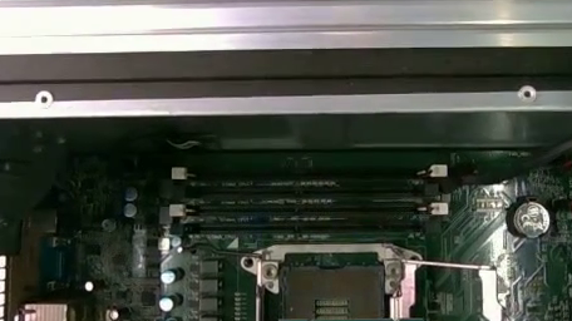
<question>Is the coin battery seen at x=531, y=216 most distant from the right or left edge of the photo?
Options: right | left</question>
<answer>left</answer>
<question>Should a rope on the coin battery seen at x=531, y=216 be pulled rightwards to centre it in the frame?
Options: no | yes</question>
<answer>no</answer>
